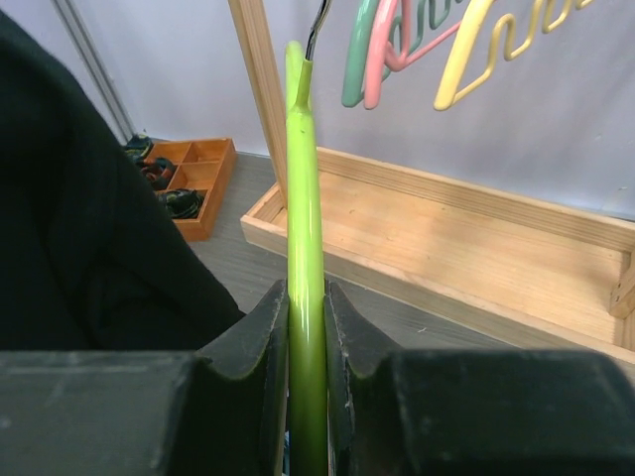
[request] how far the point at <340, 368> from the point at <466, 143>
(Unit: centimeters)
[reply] About 69.3 centimetres, straight-line.
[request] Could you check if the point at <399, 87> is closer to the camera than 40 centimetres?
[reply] Nope.
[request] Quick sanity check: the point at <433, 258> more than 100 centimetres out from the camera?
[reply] Nope.
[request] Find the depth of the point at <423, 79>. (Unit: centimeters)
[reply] Approximately 63.0 centimetres.
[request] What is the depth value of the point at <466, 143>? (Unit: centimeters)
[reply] It's about 67.7 centimetres away.
